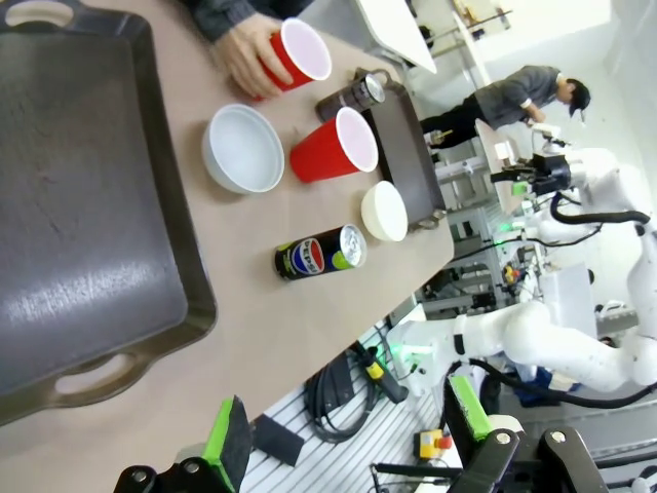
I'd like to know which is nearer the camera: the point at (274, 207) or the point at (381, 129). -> Looks like the point at (274, 207).
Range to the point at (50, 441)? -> 9.2 inches.
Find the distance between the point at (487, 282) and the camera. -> The depth is 113.2 inches.
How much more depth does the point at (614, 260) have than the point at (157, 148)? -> Around 136.6 inches deeper.
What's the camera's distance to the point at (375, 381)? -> 33.7 inches.
